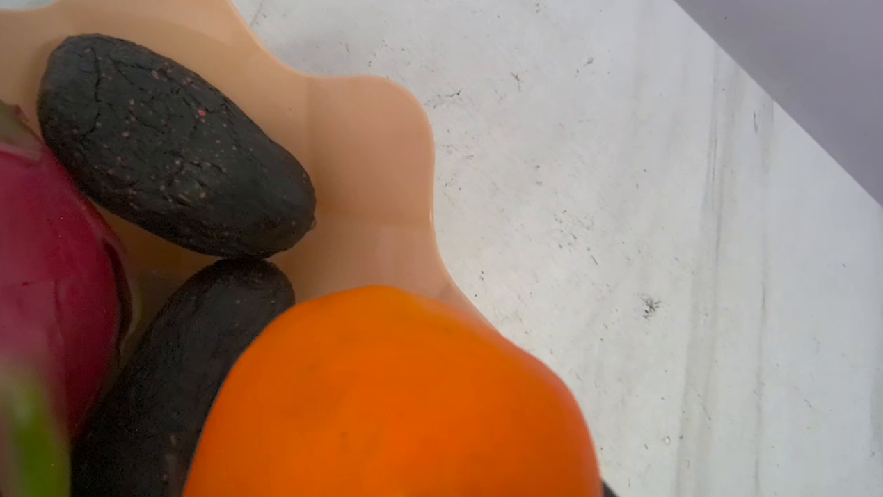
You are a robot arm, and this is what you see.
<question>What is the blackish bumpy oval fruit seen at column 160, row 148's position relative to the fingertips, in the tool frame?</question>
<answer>The displacement from the fingertips to the blackish bumpy oval fruit seen at column 160, row 148 in the end-effector frame is 0.070 meters to the left, 0.043 meters up and 0.071 meters forward.</answer>
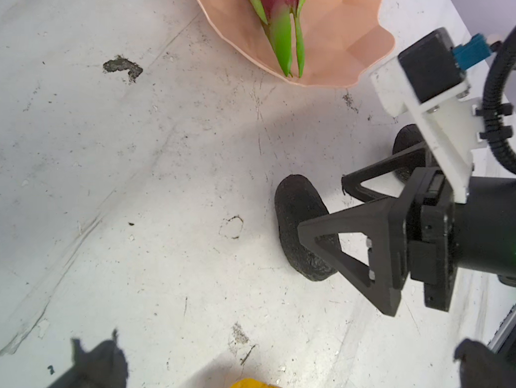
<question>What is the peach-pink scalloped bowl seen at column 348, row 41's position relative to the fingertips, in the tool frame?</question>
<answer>The displacement from the fingertips to the peach-pink scalloped bowl seen at column 348, row 41 in the end-effector frame is 0.061 meters to the right, 0.034 meters up and 0.365 meters forward.</answer>
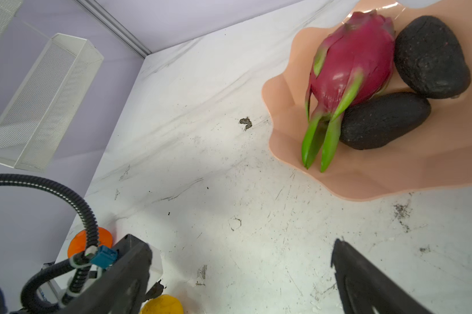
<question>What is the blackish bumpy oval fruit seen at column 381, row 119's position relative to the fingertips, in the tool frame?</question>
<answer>The displacement from the fingertips to the blackish bumpy oval fruit seen at column 381, row 119 in the end-effector frame is 0.155 meters to the right, 0.016 meters up and 0.141 meters forward.</answer>
